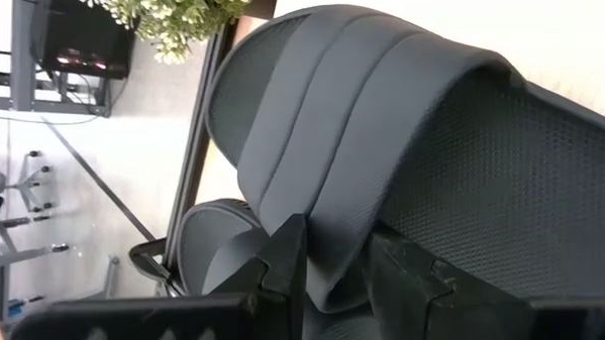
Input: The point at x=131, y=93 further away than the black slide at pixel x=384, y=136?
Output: Yes.
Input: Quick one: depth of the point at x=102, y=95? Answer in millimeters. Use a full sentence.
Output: The point at x=102, y=95 lies at roughly 2429 millimeters from the camera.
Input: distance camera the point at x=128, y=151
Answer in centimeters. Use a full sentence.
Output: Looking through the camera, the point at x=128, y=151 is about 231.3 centimeters away.
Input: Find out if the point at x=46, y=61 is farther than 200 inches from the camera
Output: No.
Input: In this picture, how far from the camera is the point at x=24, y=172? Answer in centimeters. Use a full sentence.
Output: The distance between the lens and the point at x=24, y=172 is 344.7 centimeters.
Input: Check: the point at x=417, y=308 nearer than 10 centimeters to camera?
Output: Yes.
